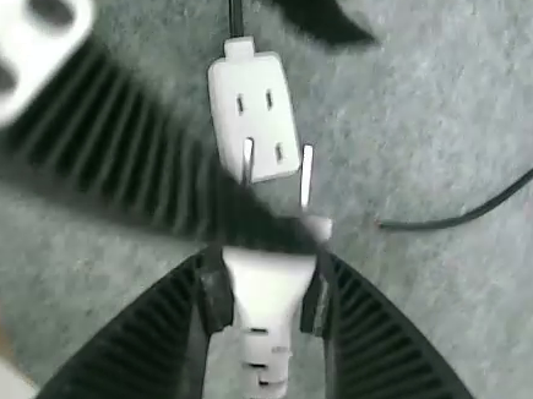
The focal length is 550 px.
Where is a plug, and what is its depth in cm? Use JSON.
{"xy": [248, 87], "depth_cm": 24.5}
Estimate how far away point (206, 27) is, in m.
0.24
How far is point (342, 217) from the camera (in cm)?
27.2
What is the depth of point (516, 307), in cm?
31.8
